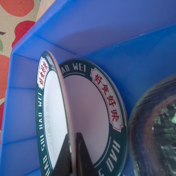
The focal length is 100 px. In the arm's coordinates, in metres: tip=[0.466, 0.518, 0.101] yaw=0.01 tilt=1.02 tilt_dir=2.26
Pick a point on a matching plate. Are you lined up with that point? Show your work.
Matching plate: at (92, 103)
Going straight down, the gripper lands at: (103, 130)
Gap right in the image ≈ -0.014 m
Gap up in the image ≈ 0.031 m
Image right, in the arm's axes = (cos(yaw), sin(yaw)) = (cos(0.01), sin(0.01)) = (1.000, 0.010)
Image up, in the arm's axes = (-sin(yaw), cos(yaw)) = (-0.010, 1.000)
Move = gap right × image right + gap up × image up = -0.014 × (1.000, 0.010) + 0.031 × (-0.010, 1.000) = (-0.014, 0.031) m
New position = tip + move = (0.466, 0.518) + (-0.014, 0.031) = (0.452, 0.549) m
Length of the move = √((-0.014)² + 0.031²) = 0.034 m
Lined up (within 0.02 m)? 0.034 ≥ 0.02, so no
